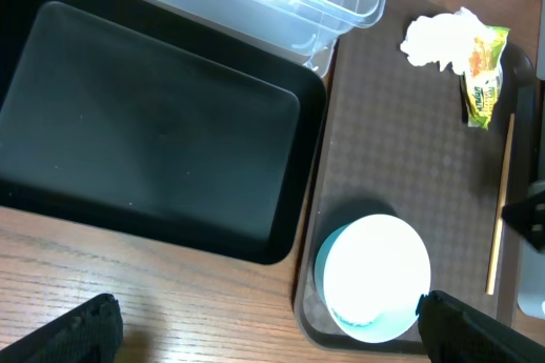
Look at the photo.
* **the white tissue vertical alignment error from the tool axis, hand camera:** up 6.0 cm
* **tool tip to the brown serving tray at x=410, y=164:** 35.2 cm
* **forward distance from fingertips along the gripper's axis to the black tray at x=133, y=126:** 22.7 cm
* **sideways alignment to the white tissue:** right 20.0 cm
* **the black tray at x=133, y=126 lateral displacement from the jaws:** left 12.0 cm
* **gripper advance needed to reach the white tissue:** 35.9 cm
